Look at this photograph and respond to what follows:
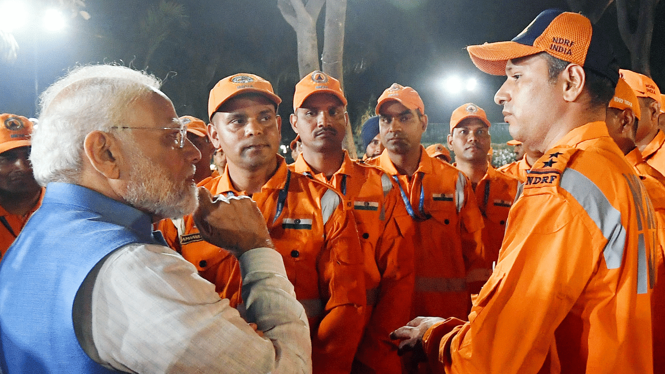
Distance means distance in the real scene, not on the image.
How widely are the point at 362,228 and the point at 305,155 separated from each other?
78 centimetres

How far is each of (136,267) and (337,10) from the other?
27.9ft

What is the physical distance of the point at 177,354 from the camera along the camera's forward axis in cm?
130

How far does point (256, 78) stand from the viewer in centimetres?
334

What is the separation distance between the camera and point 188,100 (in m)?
20.4

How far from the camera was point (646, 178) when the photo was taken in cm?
293

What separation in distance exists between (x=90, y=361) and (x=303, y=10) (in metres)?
9.44

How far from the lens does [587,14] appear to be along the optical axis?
13.0 m

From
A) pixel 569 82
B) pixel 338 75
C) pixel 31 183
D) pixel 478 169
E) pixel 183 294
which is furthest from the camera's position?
pixel 338 75

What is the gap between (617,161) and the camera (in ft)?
5.88

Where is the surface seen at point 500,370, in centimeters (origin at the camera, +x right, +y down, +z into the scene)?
(58, 64, 166)

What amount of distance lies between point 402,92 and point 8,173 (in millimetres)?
3424

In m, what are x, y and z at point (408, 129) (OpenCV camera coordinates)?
(0.72, -0.54, 4.55)

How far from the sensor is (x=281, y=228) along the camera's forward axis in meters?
2.95

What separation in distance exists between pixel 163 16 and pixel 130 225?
65.0 feet

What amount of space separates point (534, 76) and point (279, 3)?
903cm

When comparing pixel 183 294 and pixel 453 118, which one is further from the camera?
pixel 453 118

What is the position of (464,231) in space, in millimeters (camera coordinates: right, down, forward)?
(1189, 406, 4328)

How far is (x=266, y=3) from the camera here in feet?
69.5

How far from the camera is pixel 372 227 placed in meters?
3.37

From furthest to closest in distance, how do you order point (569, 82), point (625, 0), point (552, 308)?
point (625, 0) → point (569, 82) → point (552, 308)

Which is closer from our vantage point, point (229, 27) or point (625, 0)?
point (625, 0)

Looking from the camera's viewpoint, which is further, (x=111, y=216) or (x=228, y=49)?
(x=228, y=49)
